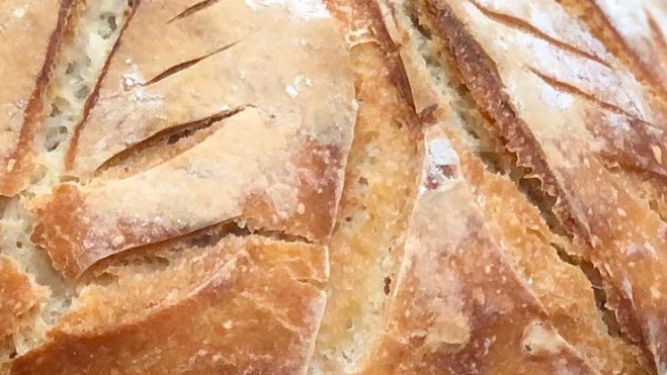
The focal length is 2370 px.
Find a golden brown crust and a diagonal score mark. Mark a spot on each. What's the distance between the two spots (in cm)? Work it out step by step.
Golden brown crust: at (179, 170), depth ≈ 45.5 cm
Diagonal score mark: at (168, 138), depth ≈ 45.8 cm
Offset in the image plane ≈ 0.6 cm
Depth offset = 45.8 - 45.5 = 0.3 cm
Distance = √(offset in the image plane² + depth offset²) = √(0.6² + 0.3²) = 0.7 cm
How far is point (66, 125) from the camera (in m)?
0.46
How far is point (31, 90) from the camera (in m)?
0.46
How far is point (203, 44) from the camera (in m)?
0.47
